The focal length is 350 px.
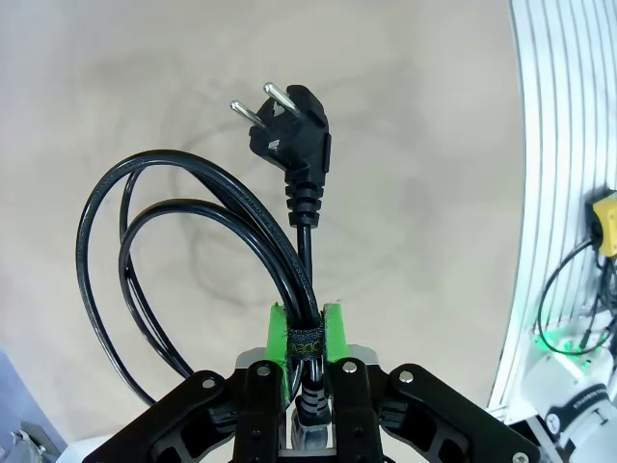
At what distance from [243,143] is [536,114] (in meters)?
0.379

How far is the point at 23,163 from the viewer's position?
0.776 ft

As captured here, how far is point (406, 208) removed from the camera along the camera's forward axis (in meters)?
0.261

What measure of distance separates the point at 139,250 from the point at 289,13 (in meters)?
0.217

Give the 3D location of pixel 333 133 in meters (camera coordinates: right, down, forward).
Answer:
(0.019, -0.075, 0.240)

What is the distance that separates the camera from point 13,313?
29.3cm

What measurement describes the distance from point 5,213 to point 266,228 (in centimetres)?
31.0

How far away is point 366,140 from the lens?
0.242m

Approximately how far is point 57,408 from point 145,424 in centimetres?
43.9

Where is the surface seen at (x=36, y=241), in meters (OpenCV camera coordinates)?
(-0.259, 0.003, 0.263)

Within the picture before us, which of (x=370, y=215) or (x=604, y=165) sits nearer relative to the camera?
(x=370, y=215)

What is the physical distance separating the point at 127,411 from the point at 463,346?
0.380 metres

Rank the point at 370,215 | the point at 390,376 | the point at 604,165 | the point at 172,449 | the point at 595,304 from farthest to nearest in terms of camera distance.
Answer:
the point at 595,304, the point at 604,165, the point at 370,215, the point at 390,376, the point at 172,449

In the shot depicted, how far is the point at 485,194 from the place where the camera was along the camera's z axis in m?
0.257

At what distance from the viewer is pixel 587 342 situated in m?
0.453

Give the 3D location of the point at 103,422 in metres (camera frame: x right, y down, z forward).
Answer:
(-0.262, 0.238, 0.353)

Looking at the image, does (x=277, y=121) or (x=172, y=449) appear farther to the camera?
(x=277, y=121)

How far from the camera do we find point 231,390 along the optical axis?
0.101 meters

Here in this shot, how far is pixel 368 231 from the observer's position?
26.7 cm

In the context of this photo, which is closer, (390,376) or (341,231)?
(390,376)

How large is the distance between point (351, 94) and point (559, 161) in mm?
360

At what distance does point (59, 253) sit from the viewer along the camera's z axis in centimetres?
26.8

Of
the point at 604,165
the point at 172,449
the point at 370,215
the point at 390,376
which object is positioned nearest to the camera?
the point at 172,449
